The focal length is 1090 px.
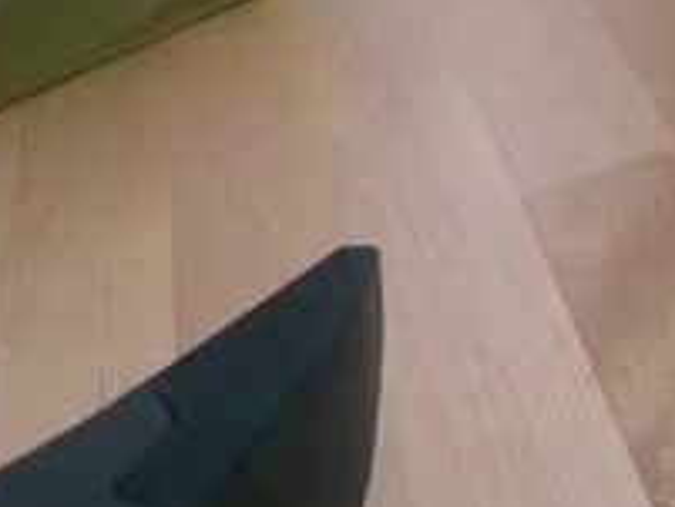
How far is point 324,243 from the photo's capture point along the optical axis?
10.98 inches

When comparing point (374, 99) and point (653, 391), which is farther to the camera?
point (374, 99)

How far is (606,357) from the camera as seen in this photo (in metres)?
0.232

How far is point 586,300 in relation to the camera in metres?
0.244

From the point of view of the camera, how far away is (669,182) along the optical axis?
10.34 inches

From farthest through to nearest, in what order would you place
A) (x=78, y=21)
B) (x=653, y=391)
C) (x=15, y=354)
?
1. (x=78, y=21)
2. (x=15, y=354)
3. (x=653, y=391)

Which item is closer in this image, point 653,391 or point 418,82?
point 653,391

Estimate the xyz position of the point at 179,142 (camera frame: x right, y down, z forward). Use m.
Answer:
(-0.044, -0.032, 0.321)

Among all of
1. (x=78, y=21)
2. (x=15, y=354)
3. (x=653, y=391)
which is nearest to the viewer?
(x=653, y=391)

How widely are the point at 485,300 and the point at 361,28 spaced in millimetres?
124

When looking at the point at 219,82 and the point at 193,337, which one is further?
the point at 219,82

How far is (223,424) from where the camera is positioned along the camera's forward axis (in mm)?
73

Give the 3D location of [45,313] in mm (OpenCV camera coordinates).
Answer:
(-71, 14, 285)

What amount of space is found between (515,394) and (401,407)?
0.025m

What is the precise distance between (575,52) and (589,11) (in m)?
0.020

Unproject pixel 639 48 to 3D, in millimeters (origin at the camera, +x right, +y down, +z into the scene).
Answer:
(87, -58, 301)

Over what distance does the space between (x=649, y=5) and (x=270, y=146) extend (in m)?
0.120

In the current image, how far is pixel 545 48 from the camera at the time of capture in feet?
1.021

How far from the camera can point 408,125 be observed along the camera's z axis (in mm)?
303

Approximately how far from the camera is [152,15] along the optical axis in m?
0.375

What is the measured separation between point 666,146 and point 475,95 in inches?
2.31

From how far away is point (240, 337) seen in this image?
0.285ft

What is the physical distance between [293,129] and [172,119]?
0.040 metres
